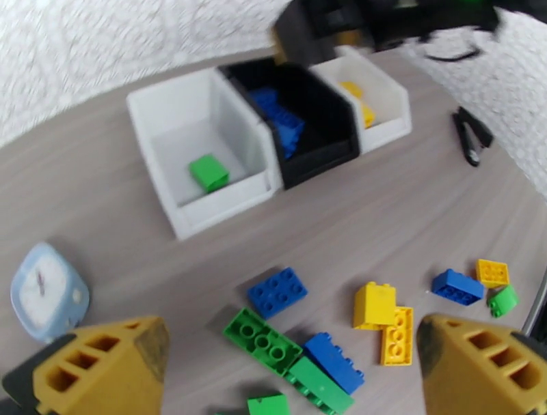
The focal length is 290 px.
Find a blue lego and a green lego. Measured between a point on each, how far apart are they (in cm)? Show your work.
Blue lego: pixel (277, 291), depth ≈ 25.0 cm
Green lego: pixel (262, 340), depth ≈ 22.5 cm
Gap across the image ≈ 4.1 cm
Depth gap = 25.0 - 22.5 = 2.5 cm
Total distance = √(gap across the image² + depth gap²) = √(4.1² + 2.5²) = 4.8 cm
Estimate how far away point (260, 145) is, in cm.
28.3
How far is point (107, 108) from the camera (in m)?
0.38
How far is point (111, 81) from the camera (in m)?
0.42
